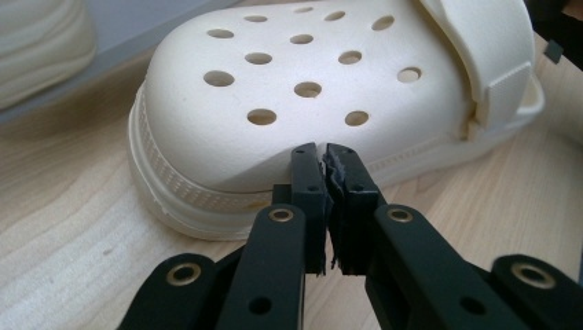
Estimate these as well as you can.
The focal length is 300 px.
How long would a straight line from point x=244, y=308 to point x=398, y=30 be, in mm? Close to 110 mm.
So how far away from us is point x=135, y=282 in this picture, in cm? I'd say 12.1 cm.
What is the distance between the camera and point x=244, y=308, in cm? 4.6 cm.
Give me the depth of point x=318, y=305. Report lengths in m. 0.141 m or so.
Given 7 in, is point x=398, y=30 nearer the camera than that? Yep
